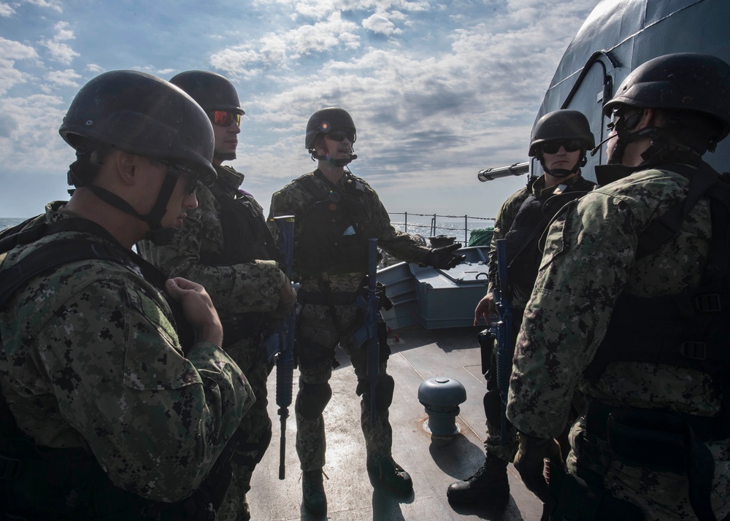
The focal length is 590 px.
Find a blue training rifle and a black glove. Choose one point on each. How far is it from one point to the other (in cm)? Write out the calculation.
Blue training rifle: at (284, 338), depth ≈ 221.3 cm
Black glove: at (536, 462), depth ≈ 144.1 cm
Gap across the image ≈ 75.1 cm
Depth gap = 221.3 - 144.1 = 77.2 cm
Straight-line distance = √(gap across the image² + depth gap²) = √(75.1² + 77.2²) = 107.7 cm
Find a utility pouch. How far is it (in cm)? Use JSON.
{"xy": [665, 450], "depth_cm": 128.7}
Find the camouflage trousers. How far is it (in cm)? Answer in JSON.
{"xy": [321, 373], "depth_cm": 247.0}
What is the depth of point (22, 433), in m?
1.122
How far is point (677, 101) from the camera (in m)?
1.443
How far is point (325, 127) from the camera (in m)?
2.567
